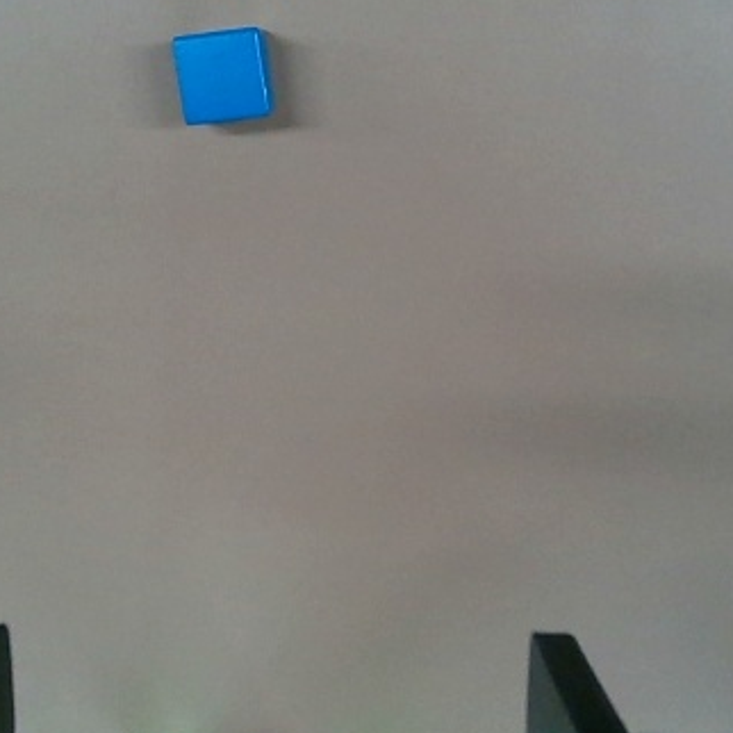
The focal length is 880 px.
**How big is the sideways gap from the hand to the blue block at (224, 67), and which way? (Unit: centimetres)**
5.0 cm left.

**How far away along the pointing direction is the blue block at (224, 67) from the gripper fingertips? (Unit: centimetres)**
About 35.4 cm along the axis.

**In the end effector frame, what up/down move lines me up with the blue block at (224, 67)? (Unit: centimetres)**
I'd say 16.9 cm up.

